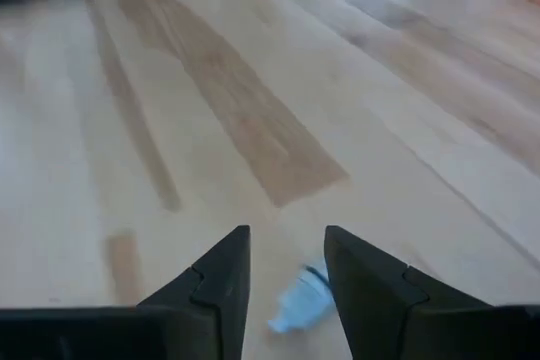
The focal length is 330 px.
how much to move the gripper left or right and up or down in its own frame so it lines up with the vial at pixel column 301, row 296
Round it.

Right 1 centimeter and down 3 centimeters.

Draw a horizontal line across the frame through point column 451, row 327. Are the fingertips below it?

No.

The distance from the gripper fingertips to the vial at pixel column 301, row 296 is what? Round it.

3 centimeters.

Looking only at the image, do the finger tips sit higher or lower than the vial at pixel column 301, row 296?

The finger tips are higher in the image.

